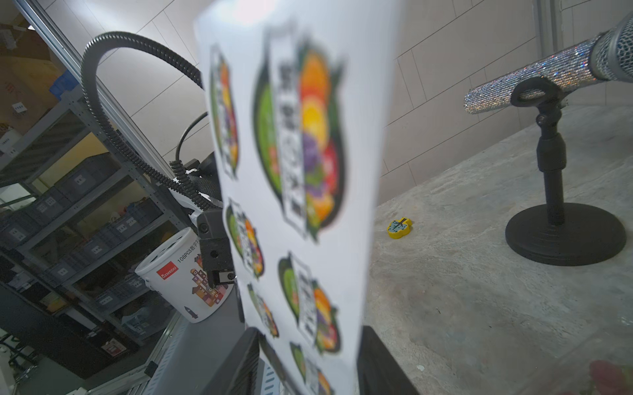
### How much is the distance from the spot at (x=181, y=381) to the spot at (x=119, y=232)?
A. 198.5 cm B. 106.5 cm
A

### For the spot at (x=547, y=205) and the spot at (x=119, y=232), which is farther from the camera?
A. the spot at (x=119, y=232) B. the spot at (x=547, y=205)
A

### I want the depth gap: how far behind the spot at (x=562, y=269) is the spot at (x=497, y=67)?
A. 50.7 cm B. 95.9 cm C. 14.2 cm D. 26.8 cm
D

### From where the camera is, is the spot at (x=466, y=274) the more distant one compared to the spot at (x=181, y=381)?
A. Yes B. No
B

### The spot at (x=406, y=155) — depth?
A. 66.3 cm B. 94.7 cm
A

